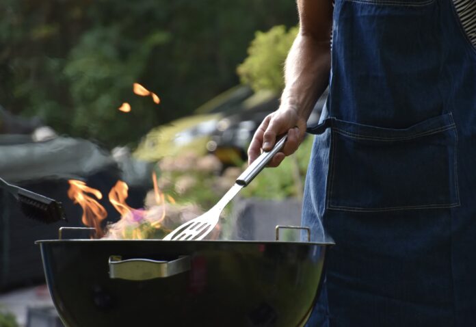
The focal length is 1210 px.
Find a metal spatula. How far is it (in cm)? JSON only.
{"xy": [215, 211], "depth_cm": 208.8}
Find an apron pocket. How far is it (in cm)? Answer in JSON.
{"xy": [393, 166], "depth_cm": 220.6}
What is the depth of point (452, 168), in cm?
219.5
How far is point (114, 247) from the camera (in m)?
1.912
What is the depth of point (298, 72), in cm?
240.0
